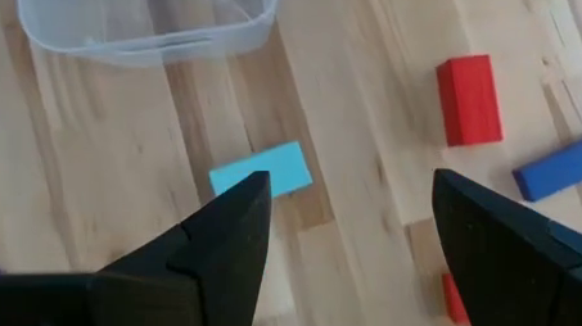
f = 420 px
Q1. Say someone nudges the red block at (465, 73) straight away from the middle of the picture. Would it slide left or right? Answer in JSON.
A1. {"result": "right"}

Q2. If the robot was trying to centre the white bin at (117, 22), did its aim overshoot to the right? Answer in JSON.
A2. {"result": "yes"}

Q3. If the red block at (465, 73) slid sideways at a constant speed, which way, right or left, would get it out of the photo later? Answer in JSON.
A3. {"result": "left"}

